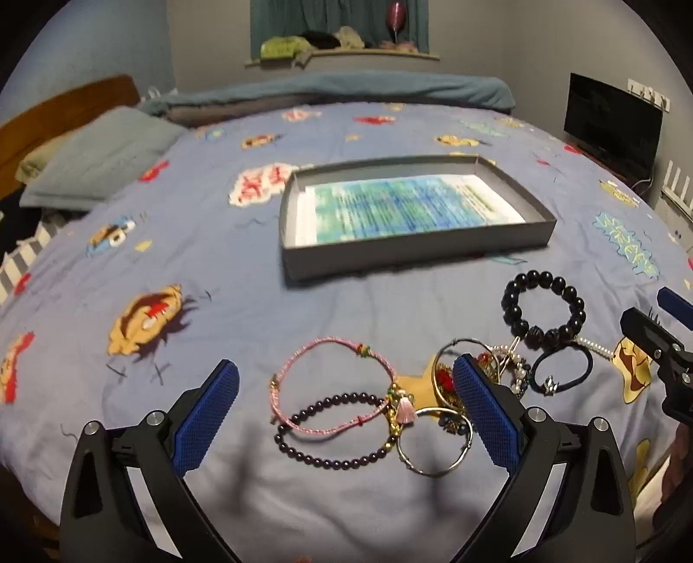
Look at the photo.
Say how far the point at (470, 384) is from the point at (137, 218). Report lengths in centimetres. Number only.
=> 52
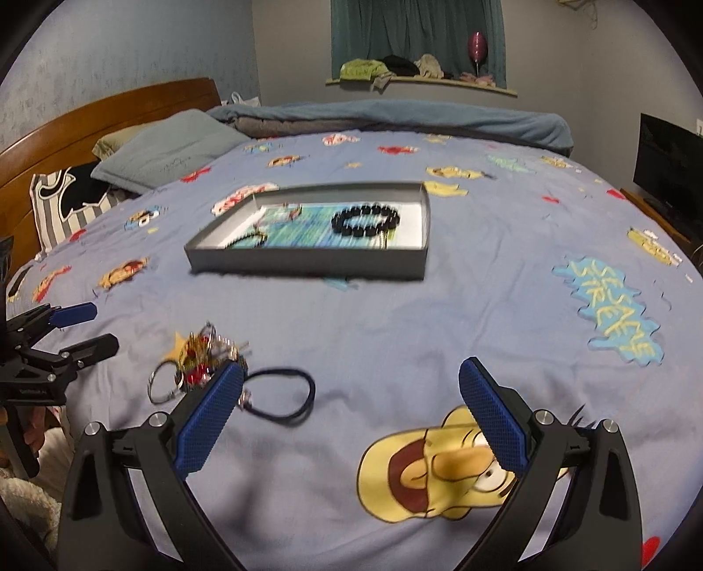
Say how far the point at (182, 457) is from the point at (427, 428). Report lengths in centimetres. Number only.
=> 13
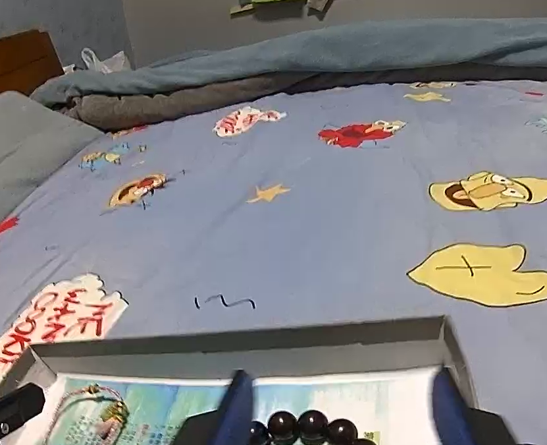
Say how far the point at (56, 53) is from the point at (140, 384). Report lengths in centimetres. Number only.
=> 189
